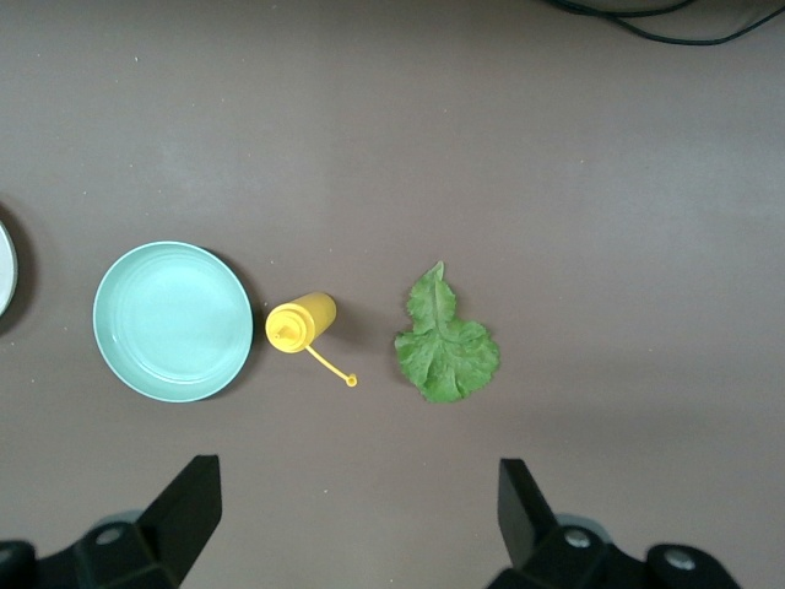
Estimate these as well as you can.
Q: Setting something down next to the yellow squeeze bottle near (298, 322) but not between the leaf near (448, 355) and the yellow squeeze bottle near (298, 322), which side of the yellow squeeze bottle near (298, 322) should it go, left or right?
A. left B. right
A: A
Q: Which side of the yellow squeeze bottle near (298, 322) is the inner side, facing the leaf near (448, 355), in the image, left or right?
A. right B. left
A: A
